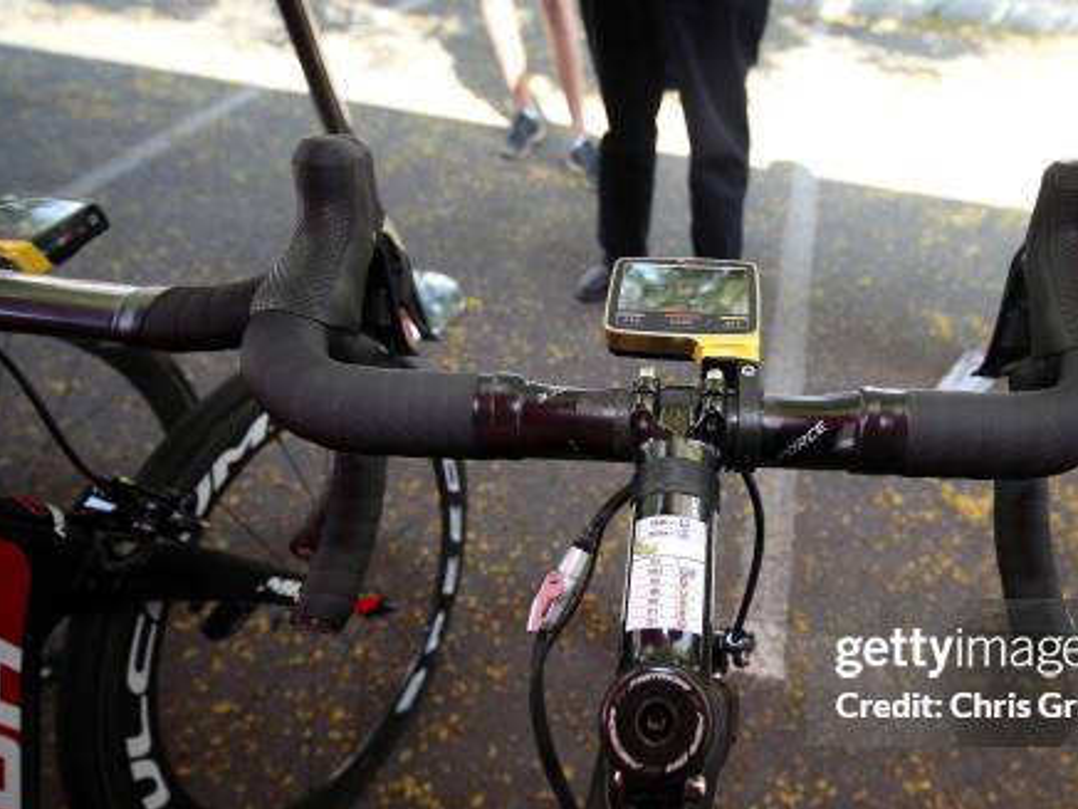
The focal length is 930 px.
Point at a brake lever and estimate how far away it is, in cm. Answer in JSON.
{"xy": [1010, 325], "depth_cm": 48.9}
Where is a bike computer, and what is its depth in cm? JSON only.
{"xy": [683, 310], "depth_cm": 44.8}
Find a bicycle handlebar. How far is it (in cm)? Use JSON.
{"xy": [785, 426], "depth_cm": 41.6}
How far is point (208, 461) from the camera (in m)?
0.71
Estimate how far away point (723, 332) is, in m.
0.44
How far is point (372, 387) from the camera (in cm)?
40.6
